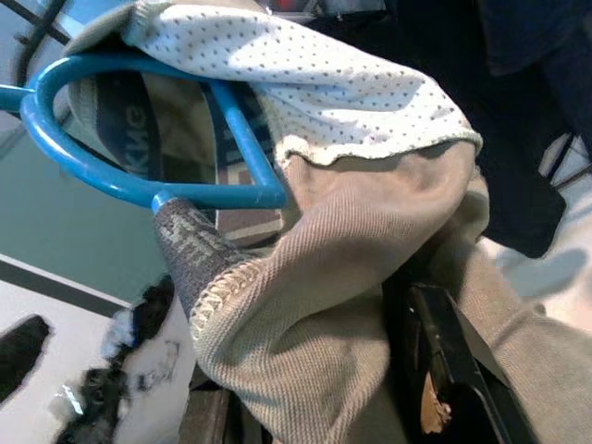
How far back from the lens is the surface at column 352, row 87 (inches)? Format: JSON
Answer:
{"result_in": 4.7}
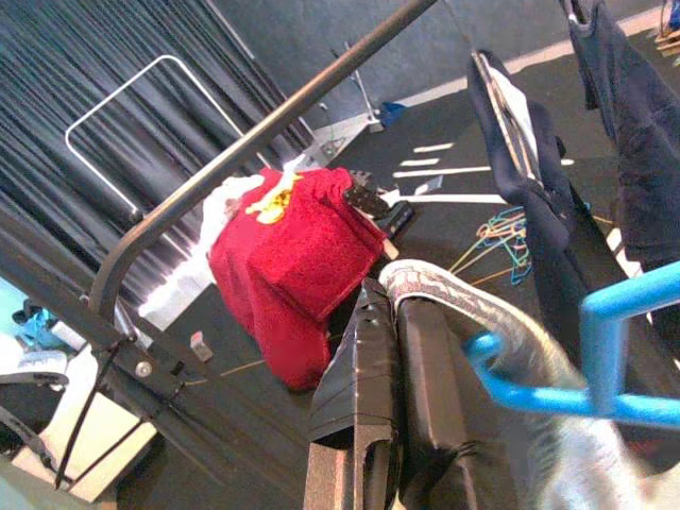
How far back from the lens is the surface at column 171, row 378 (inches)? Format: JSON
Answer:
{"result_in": 12.6}
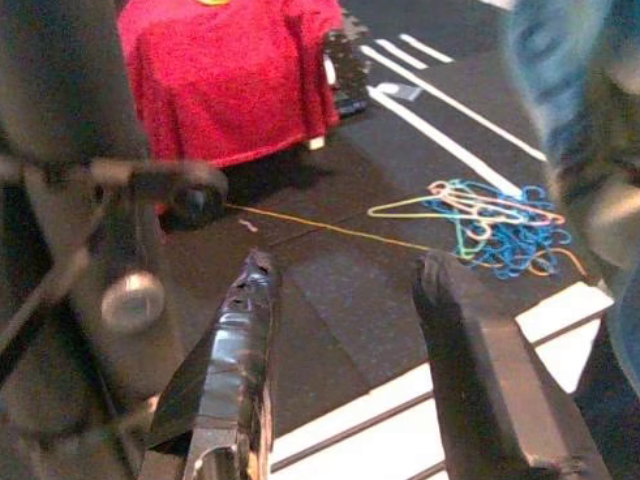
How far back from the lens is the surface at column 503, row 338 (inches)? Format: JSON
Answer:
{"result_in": 3.0}
